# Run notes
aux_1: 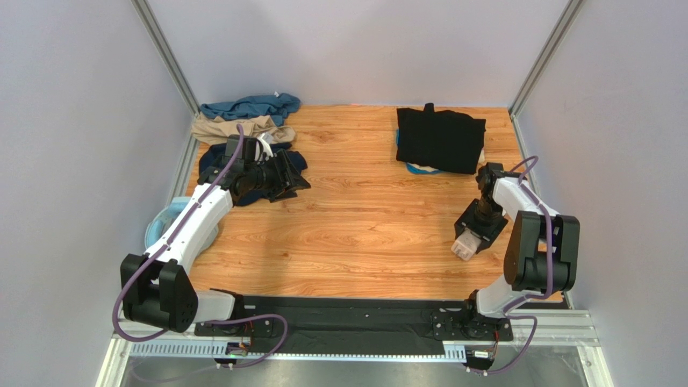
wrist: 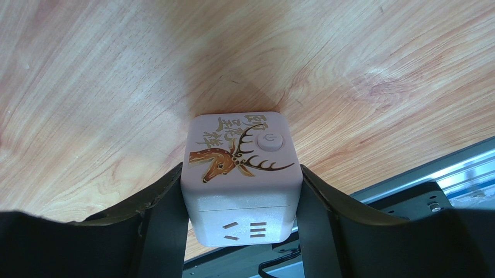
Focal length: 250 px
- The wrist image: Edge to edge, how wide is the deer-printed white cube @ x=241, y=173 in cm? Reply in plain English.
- To fit around the deer-printed white cube @ x=241, y=173, the fingers should spread 5.4 centimeters.
